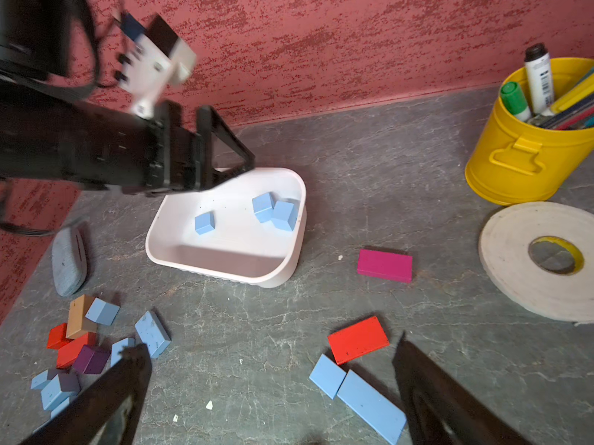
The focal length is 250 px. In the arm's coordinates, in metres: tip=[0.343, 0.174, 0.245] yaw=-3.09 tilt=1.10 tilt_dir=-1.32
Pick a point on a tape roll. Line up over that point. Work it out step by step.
Tape roll: pixel (542, 286)
Spot straight below the gripper: (342, 387)
Offset right in the picture ≈ 0.208 m
Offset up in the picture ≈ 0.079 m
Picture right, in the arm's axes = (cos(yaw), sin(yaw)) = (cos(-3.09), sin(-3.09)) = (-0.999, -0.052)
Picture up, in the arm's axes = (-sin(yaw), cos(yaw)) = (0.052, -0.999)
Move = offset right × picture right + offset up × picture up = 0.208 × (-0.999, -0.052) + 0.079 × (0.052, -0.999) = (-0.204, -0.090) m
New position = tip + move = (0.343, 0.174) + (-0.204, -0.090) = (0.139, 0.084) m
Distance to move = √((-0.204)² + (-0.090)²) = 0.223 m
Lined up before the move (within 0.02 m)? 0.223 ≥ 0.02, so no
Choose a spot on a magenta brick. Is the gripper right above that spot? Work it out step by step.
Magenta brick: pixel (381, 264)
Spot straight below the gripper: (342, 387)
Offset right in the picture ≈ 0.065 m
Offset up in the picture ≈ 0.119 m
Picture right, in the arm's axes = (cos(yaw), sin(yaw)) = (cos(-3.09), sin(-3.09)) = (-0.999, -0.052)
Picture up, in the arm's axes = (-sin(yaw), cos(yaw)) = (0.052, -0.999)
Move = offset right × picture right + offset up × picture up = 0.065 × (-0.999, -0.052) + 0.119 × (0.052, -0.999) = (-0.059, -0.122) m
New position = tip + move = (0.343, 0.174) + (-0.059, -0.122) = (0.284, 0.052) m
Distance to move = √((-0.059)² + (-0.122)²) = 0.136 m
Lined up (within 0.02 m)? 0.136 ≥ 0.02, so no
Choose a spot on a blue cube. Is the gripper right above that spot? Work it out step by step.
Blue cube: pixel (205, 220)
Spot straight below the gripper: (342, 387)
Offset right in the picture ≈ -0.195 m
Offset up in the picture ≈ 0.230 m
Picture right, in the arm's axes = (cos(yaw), sin(yaw)) = (cos(-3.09), sin(-3.09)) = (-0.999, -0.052)
Picture up, in the arm's axes = (-sin(yaw), cos(yaw)) = (0.052, -0.999)
Move = offset right × picture right + offset up × picture up = -0.195 × (-0.999, -0.052) + 0.230 × (0.052, -0.999) = (0.207, -0.220) m
New position = tip + move = (0.343, 0.174) + (0.207, -0.220) = (0.550, -0.046) m
Distance to move = √(0.207² + (-0.220)²) = 0.302 m
Lined up (within 0.02 m)? 0.302 ≥ 0.02, so no
